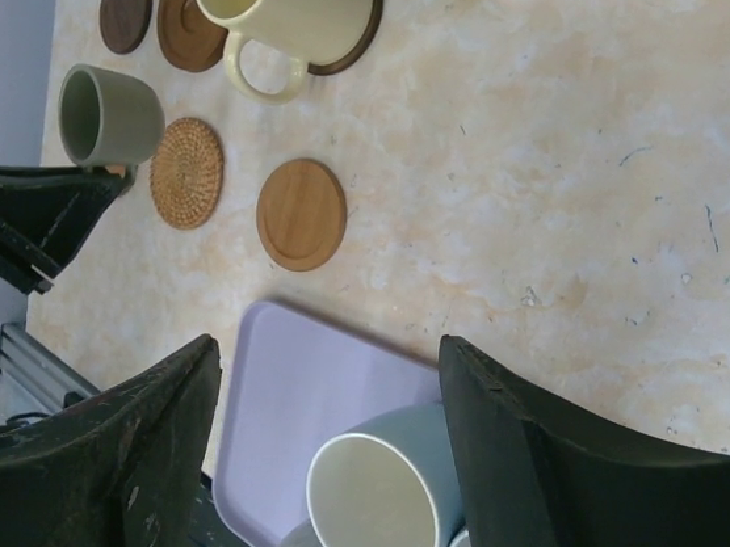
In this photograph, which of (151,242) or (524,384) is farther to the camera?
(151,242)

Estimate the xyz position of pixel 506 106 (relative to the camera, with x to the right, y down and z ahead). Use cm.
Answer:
(8.8, -10.4, 32.4)

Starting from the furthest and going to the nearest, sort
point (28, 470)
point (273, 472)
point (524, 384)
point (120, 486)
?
1. point (273, 472)
2. point (524, 384)
3. point (120, 486)
4. point (28, 470)

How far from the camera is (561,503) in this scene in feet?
0.229

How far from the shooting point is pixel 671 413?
28.3 centimetres

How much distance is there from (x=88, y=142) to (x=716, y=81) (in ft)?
1.269

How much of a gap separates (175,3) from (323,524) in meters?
0.471

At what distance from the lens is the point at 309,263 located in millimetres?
408

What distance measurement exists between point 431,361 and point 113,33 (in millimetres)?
489

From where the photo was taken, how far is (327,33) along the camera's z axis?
0.349 meters

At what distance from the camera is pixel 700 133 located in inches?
10.65

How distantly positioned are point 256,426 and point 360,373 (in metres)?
0.127

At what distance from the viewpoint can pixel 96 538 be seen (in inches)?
2.76

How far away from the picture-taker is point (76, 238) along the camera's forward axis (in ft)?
1.126

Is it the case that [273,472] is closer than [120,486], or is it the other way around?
[120,486]

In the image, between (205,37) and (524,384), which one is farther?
(205,37)

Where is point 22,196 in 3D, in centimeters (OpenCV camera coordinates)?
(-21.0, -4.8, 30.5)

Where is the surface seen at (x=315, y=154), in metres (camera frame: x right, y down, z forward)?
(-0.039, -0.095, 0.407)

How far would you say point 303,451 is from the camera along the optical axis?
0.425 metres

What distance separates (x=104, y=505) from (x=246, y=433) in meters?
0.410

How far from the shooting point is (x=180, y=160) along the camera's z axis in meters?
0.490

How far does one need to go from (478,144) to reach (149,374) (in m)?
0.278

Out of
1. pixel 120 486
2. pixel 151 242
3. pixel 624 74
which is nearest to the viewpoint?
pixel 120 486
